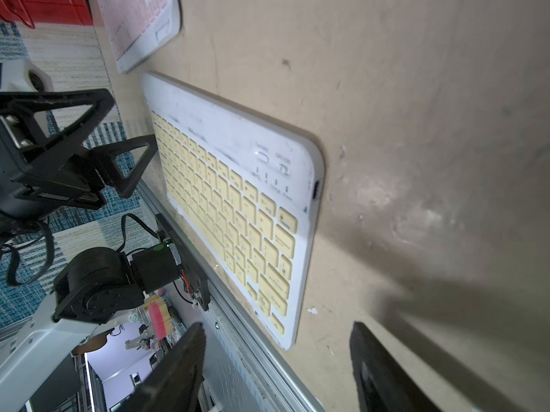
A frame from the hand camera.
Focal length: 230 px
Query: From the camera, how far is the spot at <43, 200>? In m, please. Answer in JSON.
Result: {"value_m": 0.219}
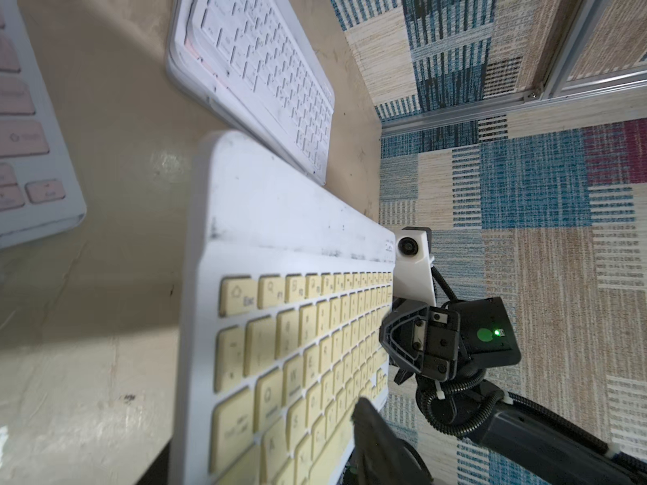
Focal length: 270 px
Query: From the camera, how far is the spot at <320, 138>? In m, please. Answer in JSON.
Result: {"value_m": 0.364}
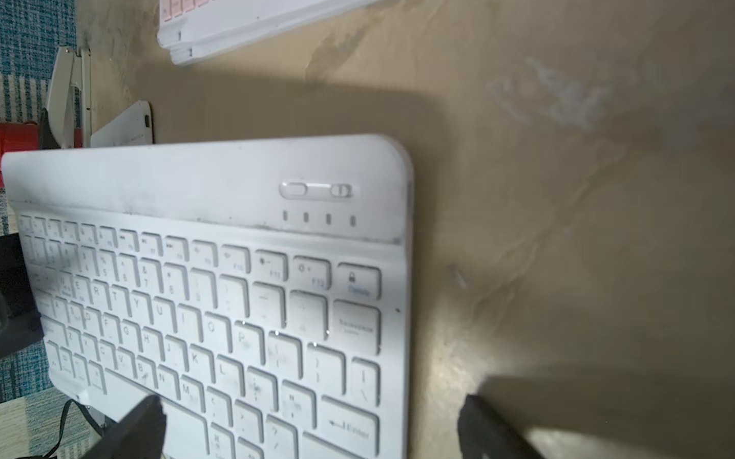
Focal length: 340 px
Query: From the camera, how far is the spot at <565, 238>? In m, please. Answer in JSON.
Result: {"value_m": 0.086}
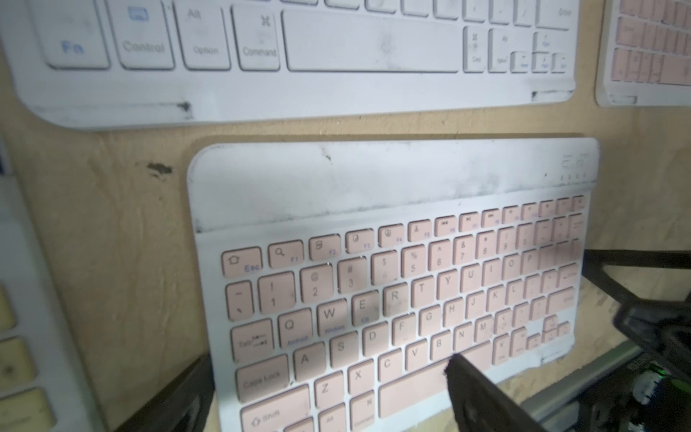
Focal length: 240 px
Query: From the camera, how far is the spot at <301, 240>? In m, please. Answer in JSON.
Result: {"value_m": 0.092}
